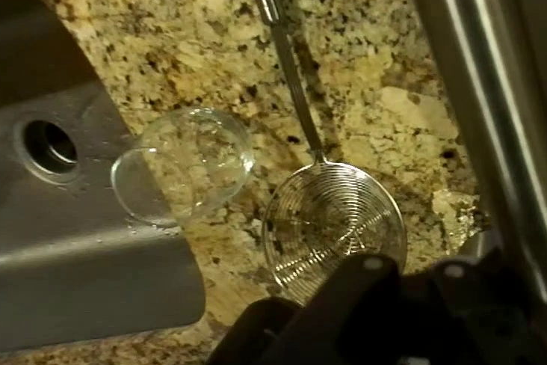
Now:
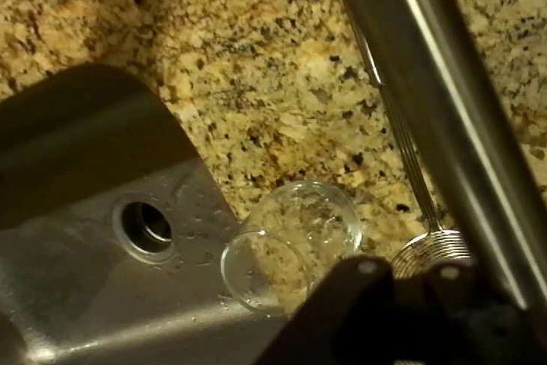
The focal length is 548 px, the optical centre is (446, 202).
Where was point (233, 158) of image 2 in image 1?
[131, 81]
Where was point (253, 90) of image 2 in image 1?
[151, 16]
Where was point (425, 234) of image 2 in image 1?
[312, 164]
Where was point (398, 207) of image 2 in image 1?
[289, 139]
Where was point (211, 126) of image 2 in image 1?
[109, 48]
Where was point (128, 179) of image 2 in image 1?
[30, 96]
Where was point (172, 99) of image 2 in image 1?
[70, 18]
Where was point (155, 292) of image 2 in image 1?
[60, 212]
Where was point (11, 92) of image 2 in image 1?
out of view
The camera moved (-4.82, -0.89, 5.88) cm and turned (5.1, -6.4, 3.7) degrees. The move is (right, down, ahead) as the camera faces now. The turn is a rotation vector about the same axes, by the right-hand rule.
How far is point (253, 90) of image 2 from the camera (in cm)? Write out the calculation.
Match in image 1: (151, 16)
Lens distortion: small
Corrected for the turn = (151, 16) rotated by (-5.1, 6.4, -3.7) degrees = (223, 93)
Parallax in x = 223 - 253 = -30 px
Pixels from centre = 223 - 446 = -223 px
Depth = (focal length * move right - pixels from centre * move ahead) / parallax = (548 * (-4.82) - (-223) * 5.88) / (-30) = (-2641.36 - (-1311.24)) / (-30) = -1330.12 / (-30) = 44.3 cm
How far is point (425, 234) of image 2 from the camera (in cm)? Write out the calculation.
Match in image 1: (312, 164)
Lens distortion: small
Corrected for the turn = (312, 164) rotated by (-5.1, 6.4, -3.7) degrees = (375, 220)
Parallax in x = 375 - 425 = -50 px
Pixels from centre = 375 - 446 = -71 px
Depth = (focal length * move right - pixels from centre * move ahead) / parallax = (548 * (-4.82) - (-71) * 5.88) / (-50) = (-2641.36 - (-417.48)) / (-50) = -2223.88 / (-50) = 44.5 cm
